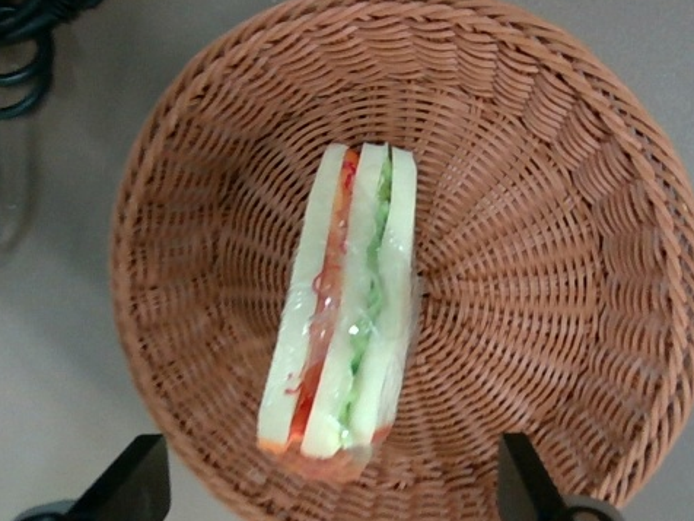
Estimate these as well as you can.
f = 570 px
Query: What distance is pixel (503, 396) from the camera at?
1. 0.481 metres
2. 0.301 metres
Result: 2.
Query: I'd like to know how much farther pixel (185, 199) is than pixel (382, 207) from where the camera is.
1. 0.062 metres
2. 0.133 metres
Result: 1.
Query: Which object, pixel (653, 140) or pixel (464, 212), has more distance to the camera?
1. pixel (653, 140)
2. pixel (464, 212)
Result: 2.
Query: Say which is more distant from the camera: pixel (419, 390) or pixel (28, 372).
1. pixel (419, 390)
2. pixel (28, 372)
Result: 2.
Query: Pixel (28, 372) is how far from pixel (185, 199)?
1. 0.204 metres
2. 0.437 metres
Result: 1.
